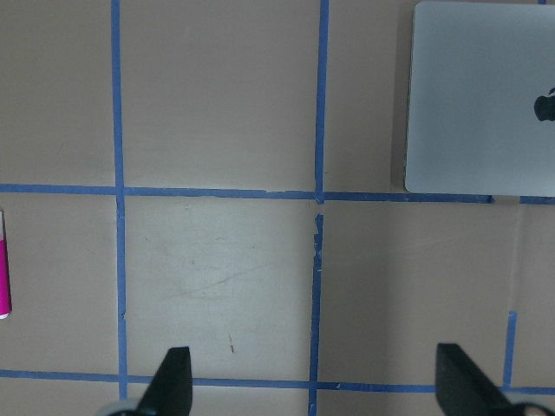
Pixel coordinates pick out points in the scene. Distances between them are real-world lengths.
1. How far are point 471,98 and point 505,211 from each other?
about 14.0 centimeters
2. Please compute the straight-line distance between point 450,83 and point 306,159.
about 18.4 centimeters
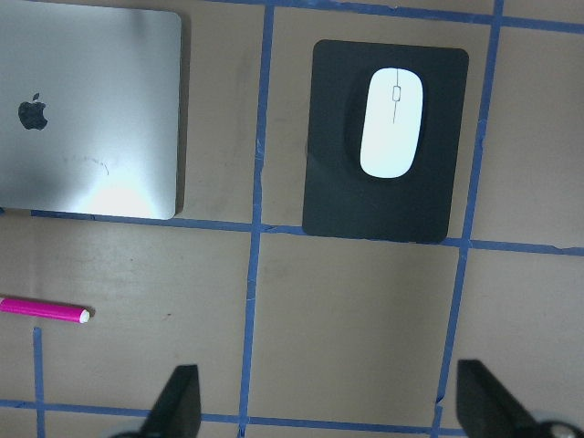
3. How far are point 362,75 and point 411,44 from each other?
about 5.9 centimeters
4. Please compute the straight-line distance between point 561,57 and point 136,26.
about 44.8 centimeters
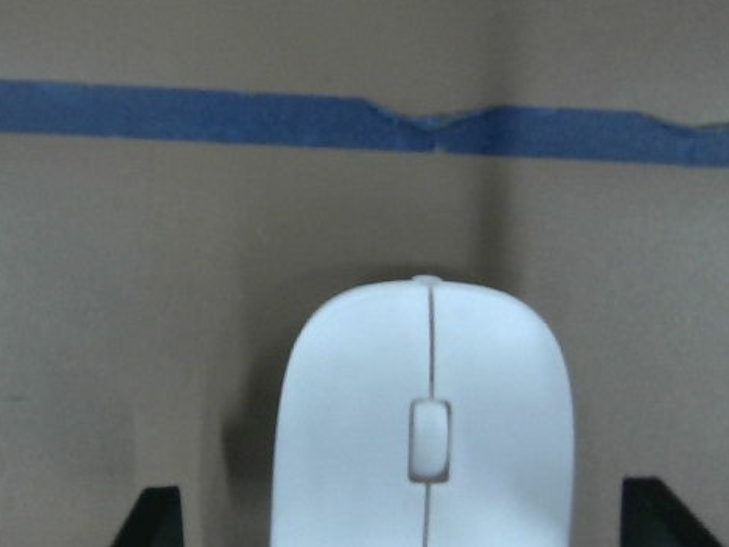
5. How far are point 683,516 and point 157,263 from each other?
about 10.9 centimeters
6. Please compute the straight-line distance between point 291,414 and point 328,432.
about 0.8 centimeters
